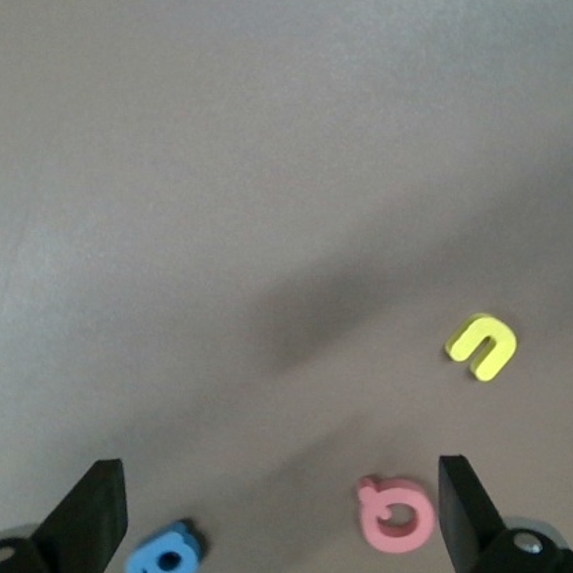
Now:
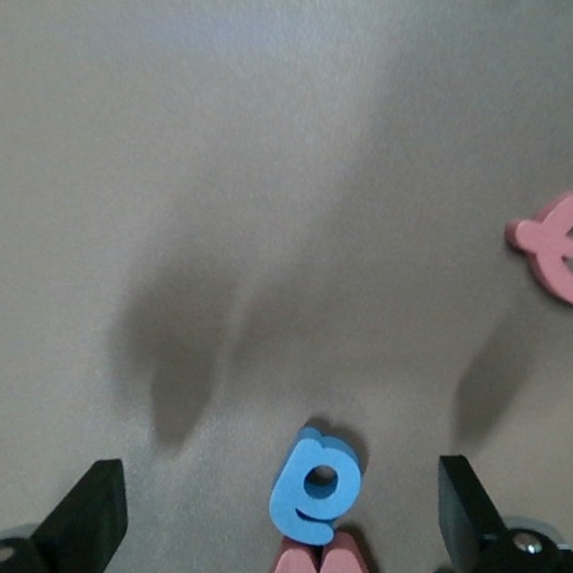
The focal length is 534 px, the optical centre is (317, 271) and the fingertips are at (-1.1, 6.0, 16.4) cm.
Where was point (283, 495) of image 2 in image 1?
[142, 558]
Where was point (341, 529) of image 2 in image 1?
out of view
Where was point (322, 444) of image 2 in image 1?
[182, 538]
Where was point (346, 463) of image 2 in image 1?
[191, 559]
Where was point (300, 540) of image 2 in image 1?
out of view
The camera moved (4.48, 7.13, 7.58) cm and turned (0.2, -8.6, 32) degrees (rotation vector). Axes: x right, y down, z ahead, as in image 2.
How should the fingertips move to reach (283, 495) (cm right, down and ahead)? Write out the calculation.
Same point in image 1: (142, 558)
Lens distortion: small
With the camera's turn undone = (142, 558) rotated by (-0.2, 8.6, -32) degrees = (397, 583)
Parallax in x = 397 - 283 = 114 px
Pixels from centre = 397 - 317 = 80 px
Depth = (focal length * move right - pixels from centre * move ahead) / parallax = (534 * 4.48 - 80 * 7.58) / 114 = (2392.32 - 606.4) / 114 = 1785.92 / 114 = 15.7 cm
Right of the camera = (x - centre x) * depth / focal length = (283 - 317) * 15.7 / 534 = -1.0 cm
Down from the camera = (y - centre y) * depth / focal length = (495 - 271) * 15.7 / 534 = 6.6 cm
From the fingertips = (right, down, depth) - fingertips = (-1.0, 6.6, 15.7) - (-1.1, 6.0, 16.4) = (0.1, 0.6, -0.7) cm
Between the fingers? yes
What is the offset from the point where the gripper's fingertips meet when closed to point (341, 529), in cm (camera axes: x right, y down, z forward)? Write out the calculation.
Same point in image 1: out of view, so can't triangulate
Depth ≈ 16.8 cm
Right of the camera = (x - centre x) * depth / focal length = (341 - 317) * 16.8 / 534 = 0.8 cm
Down from the camera = (y - centre y) * depth / focal length = (529 - 271) * 16.8 / 534 = 8.1 cm
From the fingertips = (right, down, depth) - fingertips = (0.8, 8.1, 16.8) - (-1.1, 6.0, 16.4) = (1.9, 2.1, 0.4) cm
Between the fingers? no
